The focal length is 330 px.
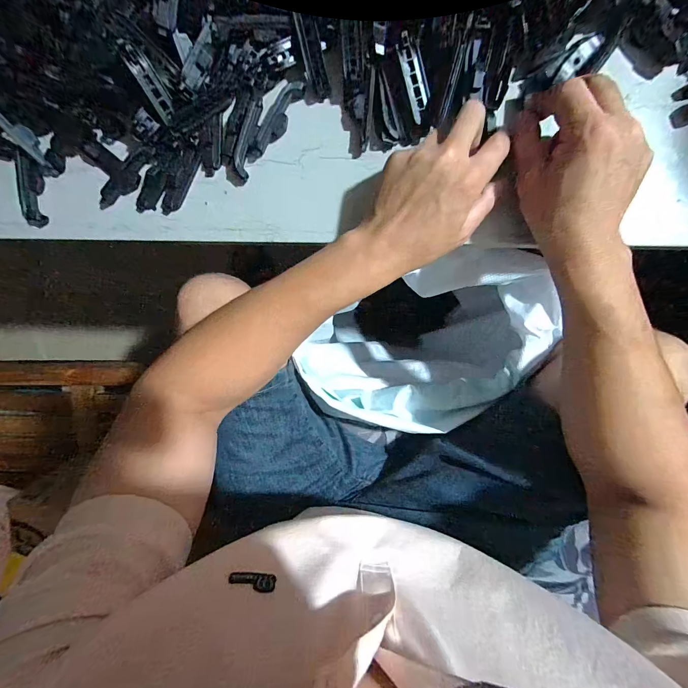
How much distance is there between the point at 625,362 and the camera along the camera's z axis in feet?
0.904

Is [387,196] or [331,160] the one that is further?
[331,160]

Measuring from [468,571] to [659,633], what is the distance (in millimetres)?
115

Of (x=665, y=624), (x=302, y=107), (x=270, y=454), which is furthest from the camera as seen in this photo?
(x=270, y=454)

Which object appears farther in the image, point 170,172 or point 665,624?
point 170,172

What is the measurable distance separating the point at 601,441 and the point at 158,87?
1.658ft

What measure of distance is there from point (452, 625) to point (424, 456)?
233mm

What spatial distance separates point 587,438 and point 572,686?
0.185 m

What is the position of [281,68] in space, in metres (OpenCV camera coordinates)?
(-0.057, -0.252, 0.300)

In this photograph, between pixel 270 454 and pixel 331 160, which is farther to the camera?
pixel 270 454

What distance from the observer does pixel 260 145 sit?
1.038ft

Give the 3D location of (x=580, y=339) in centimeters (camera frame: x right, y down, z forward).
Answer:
(21.3, -0.4, 29.5)

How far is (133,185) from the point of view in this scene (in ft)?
1.090

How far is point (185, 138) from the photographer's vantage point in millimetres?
316

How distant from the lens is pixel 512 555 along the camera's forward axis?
374 millimetres

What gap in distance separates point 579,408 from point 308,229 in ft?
1.030

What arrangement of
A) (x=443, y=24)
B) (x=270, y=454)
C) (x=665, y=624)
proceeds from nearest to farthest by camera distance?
(x=665, y=624)
(x=443, y=24)
(x=270, y=454)

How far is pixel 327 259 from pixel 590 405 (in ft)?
0.894

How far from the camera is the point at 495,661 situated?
210 mm

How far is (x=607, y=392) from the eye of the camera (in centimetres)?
28.4

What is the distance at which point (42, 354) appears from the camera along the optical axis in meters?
0.986

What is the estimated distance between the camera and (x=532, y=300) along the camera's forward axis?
1.432 ft

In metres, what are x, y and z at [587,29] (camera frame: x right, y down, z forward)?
(0.207, -0.268, 0.279)
